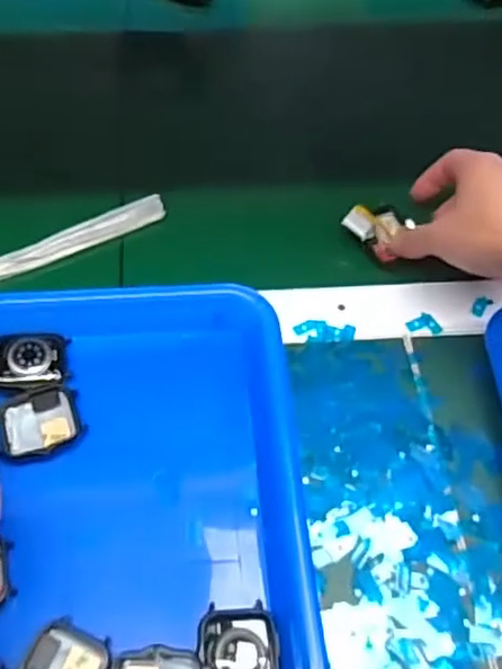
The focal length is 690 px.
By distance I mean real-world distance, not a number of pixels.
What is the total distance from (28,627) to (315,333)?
0.23 metres

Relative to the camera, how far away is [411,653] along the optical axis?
1.137ft

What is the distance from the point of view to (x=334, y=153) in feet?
3.94

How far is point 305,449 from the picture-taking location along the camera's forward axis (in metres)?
0.40

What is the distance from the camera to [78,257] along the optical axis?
462mm

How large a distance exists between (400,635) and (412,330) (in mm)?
178

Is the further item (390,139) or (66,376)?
(390,139)

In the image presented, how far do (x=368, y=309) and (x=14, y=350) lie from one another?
0.727ft

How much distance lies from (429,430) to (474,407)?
1.28 inches

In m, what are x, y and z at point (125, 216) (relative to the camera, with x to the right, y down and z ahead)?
(-0.089, -0.083, 0.476)

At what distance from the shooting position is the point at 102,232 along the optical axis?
1.538ft

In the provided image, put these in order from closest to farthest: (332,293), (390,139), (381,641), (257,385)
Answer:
1. (381,641)
2. (257,385)
3. (332,293)
4. (390,139)

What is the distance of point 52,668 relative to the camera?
1.073 feet

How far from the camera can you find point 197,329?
0.41 meters

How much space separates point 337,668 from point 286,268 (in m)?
0.48

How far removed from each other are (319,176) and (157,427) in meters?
0.90

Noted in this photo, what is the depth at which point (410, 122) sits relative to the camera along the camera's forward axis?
1.16 meters

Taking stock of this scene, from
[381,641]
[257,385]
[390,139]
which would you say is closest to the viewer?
[381,641]

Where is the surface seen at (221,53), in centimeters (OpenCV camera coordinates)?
(-5.0, -47.3, 112.5)

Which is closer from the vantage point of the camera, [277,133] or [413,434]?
[413,434]

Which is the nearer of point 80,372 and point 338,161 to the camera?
point 80,372

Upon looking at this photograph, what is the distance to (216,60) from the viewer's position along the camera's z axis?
1.13 metres

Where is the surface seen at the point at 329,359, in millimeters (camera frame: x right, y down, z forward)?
(48, 15, 427)
